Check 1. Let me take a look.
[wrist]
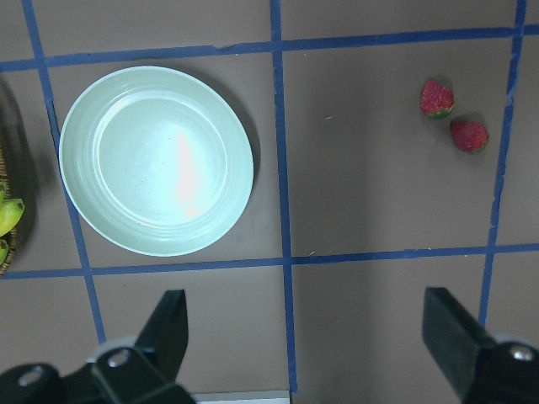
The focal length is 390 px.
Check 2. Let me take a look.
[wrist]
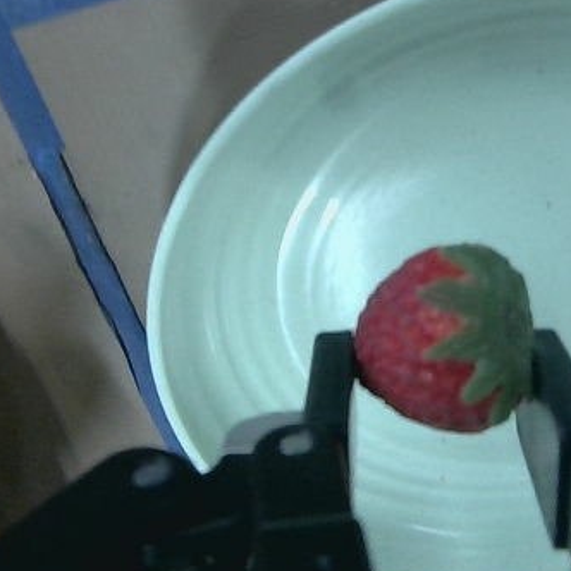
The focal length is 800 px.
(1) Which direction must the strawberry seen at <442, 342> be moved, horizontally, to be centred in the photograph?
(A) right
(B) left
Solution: B
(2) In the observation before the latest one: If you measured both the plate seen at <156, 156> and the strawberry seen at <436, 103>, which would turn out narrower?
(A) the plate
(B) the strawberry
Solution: B
